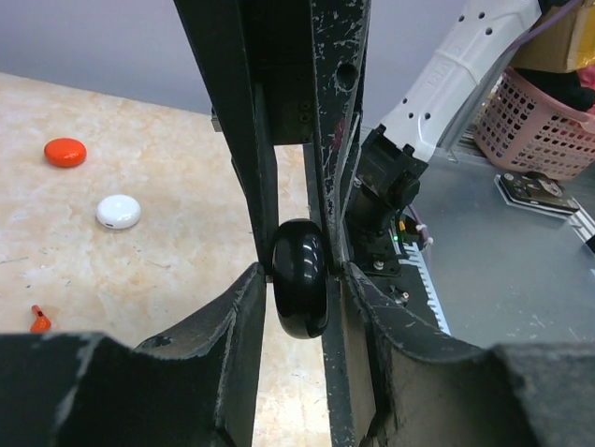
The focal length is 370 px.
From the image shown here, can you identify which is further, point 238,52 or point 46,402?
point 238,52

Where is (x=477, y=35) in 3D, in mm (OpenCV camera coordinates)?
(192, -201, 384)

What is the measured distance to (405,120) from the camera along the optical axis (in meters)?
0.431

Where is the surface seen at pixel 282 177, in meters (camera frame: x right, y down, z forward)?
(-0.025, -0.075, 0.597)

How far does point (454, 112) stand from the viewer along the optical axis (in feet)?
1.378

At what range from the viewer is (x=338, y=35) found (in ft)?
0.409

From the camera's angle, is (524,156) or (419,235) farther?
(524,156)

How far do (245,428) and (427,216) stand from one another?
0.576 metres

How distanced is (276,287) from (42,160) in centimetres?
49.7

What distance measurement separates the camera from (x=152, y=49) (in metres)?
0.657

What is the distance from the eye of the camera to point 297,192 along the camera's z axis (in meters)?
0.582

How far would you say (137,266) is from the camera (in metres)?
0.412

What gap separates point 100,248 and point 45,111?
0.298 m

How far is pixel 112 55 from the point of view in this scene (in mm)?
660

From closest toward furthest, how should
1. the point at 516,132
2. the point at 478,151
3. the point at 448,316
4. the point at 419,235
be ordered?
the point at 448,316 → the point at 419,235 → the point at 516,132 → the point at 478,151

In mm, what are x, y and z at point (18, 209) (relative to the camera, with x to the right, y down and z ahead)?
(-325, -16, 424)

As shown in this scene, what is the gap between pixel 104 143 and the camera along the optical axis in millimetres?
545

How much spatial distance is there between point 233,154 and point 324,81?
43 millimetres

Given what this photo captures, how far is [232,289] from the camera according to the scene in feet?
0.375

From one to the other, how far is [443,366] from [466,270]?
56.0 cm

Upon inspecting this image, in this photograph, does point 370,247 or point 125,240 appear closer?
point 125,240

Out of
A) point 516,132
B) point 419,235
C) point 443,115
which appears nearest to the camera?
point 443,115
